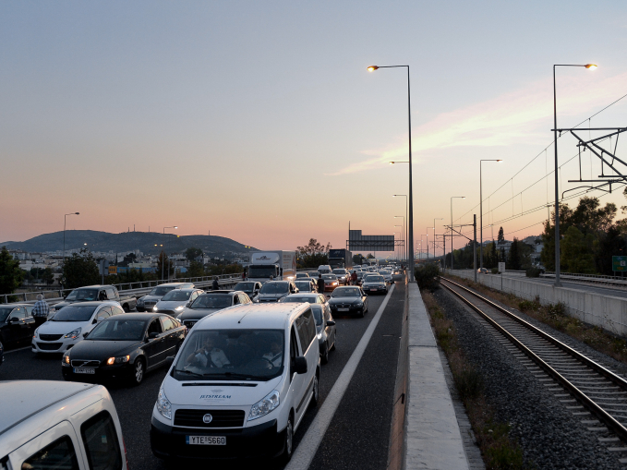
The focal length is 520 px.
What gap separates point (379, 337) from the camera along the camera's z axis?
18421mm

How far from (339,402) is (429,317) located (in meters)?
13.8

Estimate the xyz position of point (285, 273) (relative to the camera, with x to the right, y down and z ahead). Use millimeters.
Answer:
(-2246, 3128, 41530)

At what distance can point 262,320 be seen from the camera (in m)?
7.82

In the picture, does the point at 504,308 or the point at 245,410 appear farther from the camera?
the point at 504,308

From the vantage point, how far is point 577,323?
2244cm

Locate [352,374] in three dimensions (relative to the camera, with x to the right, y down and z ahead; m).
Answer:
(0.89, 3.25, 12.13)

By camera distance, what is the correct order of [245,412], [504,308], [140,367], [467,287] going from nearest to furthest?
[245,412]
[140,367]
[504,308]
[467,287]

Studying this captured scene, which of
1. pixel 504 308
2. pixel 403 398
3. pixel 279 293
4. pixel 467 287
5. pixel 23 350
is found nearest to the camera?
pixel 403 398

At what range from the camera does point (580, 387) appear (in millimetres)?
12080

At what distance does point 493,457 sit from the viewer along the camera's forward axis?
21.1ft

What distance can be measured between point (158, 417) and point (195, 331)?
1.57 meters

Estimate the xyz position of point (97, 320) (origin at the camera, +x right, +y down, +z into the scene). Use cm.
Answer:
(-643, 256, 1510)

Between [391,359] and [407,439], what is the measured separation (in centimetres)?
793

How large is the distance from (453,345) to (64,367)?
1101cm

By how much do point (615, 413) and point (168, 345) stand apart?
9.57 metres

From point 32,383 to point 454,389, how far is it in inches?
355

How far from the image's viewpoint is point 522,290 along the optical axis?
37.3 m

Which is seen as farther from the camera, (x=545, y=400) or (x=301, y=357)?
(x=545, y=400)

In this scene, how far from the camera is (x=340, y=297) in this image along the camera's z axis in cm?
2508

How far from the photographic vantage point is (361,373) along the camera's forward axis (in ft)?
40.2

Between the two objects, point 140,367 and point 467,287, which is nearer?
point 140,367

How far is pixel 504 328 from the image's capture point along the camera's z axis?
22.5 m
